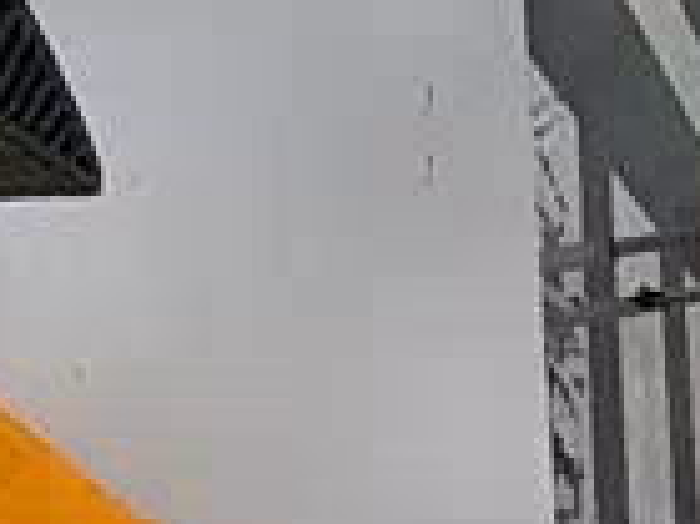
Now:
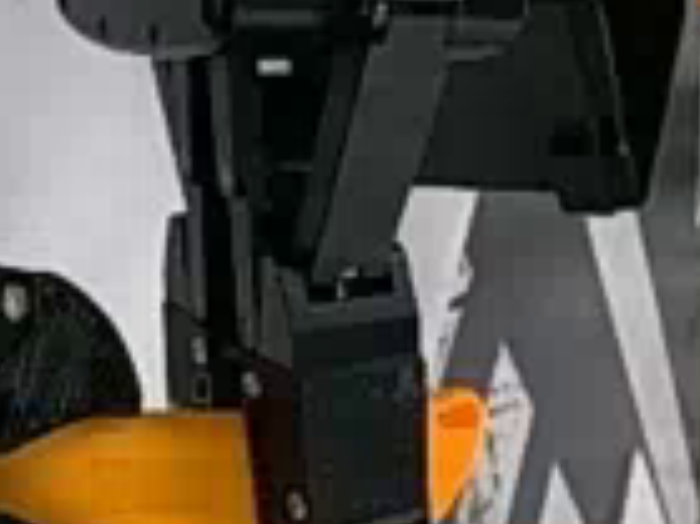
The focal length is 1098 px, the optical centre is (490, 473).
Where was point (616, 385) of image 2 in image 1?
[651, 77]
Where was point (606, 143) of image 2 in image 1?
out of view
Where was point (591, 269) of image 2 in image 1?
out of view
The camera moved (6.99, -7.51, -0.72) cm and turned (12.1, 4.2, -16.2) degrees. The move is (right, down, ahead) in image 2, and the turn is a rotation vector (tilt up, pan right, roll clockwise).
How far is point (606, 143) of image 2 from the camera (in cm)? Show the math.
Match in image 1: out of view, so can't triangulate
Depth by eye: about 54.7 cm
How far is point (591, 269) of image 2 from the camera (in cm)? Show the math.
Match in image 1: out of view, so can't triangulate
Depth by eye: about 411.2 cm
